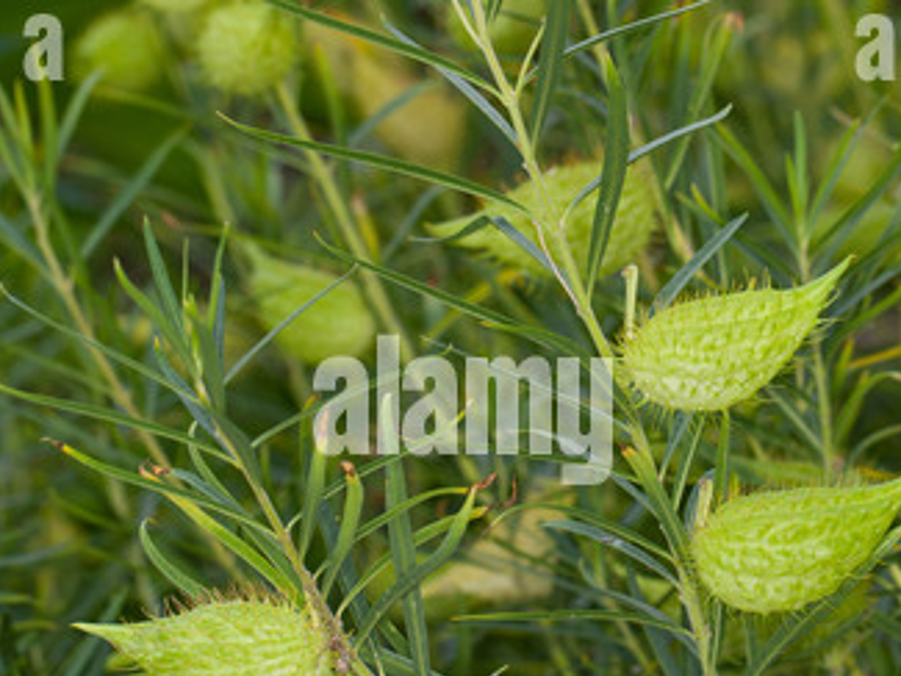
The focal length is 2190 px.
Query: Can you tell how far the narrow green leaf near (378, 164) is from the camera? Use a full sentence.
Result: The narrow green leaf near (378, 164) is at a depth of 0.46 meters.
Query: Now find how far the green seed pod near (228, 663) is from pixel (148, 644). Use a full sentence.
Result: A straight line from pixel (148, 644) to the green seed pod near (228, 663) would be 0.02 meters long.
Query: From this vantage point, how far off is the green seed pod near (228, 663)? Use a full sentence.
Result: The green seed pod near (228, 663) is at a depth of 0.46 meters.
